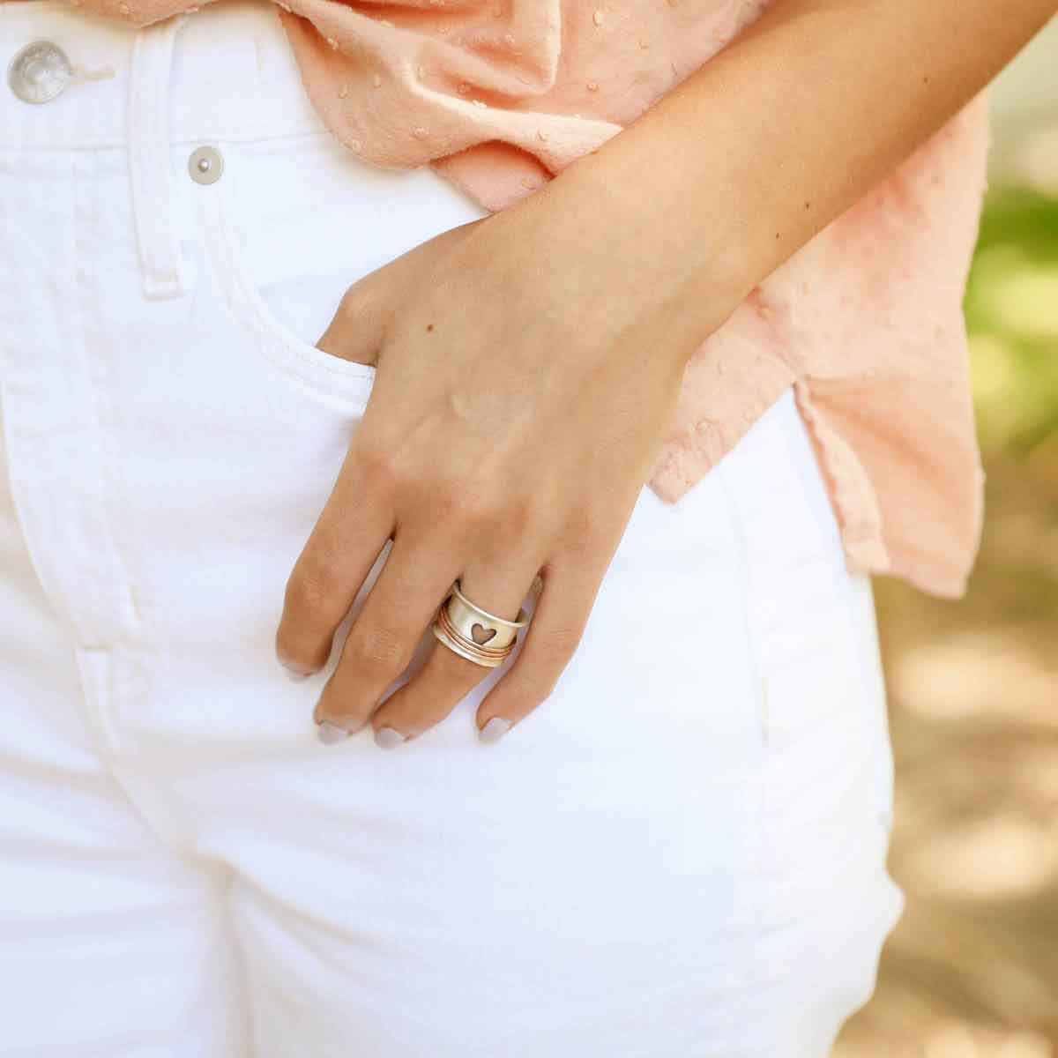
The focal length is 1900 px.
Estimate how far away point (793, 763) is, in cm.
53.3
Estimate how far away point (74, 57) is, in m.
0.502
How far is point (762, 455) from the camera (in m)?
0.534
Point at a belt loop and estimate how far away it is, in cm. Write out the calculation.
Location: (153, 160)
Edge pixels: (149, 26), (160, 297)
Size in the image = sqrt((160 - 149)^2 + (297 - 26)^2) = 271 px
Physical size: about 7.0 cm
Depth = focal length * physical size / size in the image = 1900 * 7.0 / 271 = 49.1 cm
